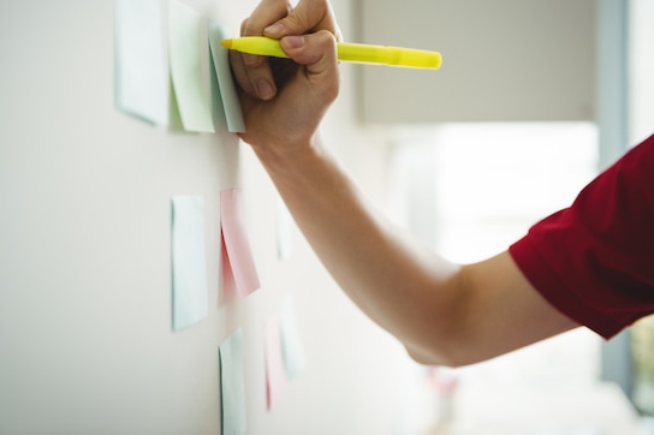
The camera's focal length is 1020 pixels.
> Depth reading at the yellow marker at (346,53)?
Approximately 62.1 cm.
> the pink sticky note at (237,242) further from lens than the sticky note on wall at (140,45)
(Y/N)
Y
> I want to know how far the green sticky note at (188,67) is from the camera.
The camera is 57.2 cm from the green sticky note at (188,67).
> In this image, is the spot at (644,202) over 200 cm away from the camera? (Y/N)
N
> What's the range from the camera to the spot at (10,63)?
Looks like 42.7 cm.
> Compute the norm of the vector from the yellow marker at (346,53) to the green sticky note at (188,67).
They're about 10.5 cm apart.
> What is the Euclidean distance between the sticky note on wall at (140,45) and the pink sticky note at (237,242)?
Straight line: 17.7 cm.
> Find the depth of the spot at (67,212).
Roughly 46.0 cm.
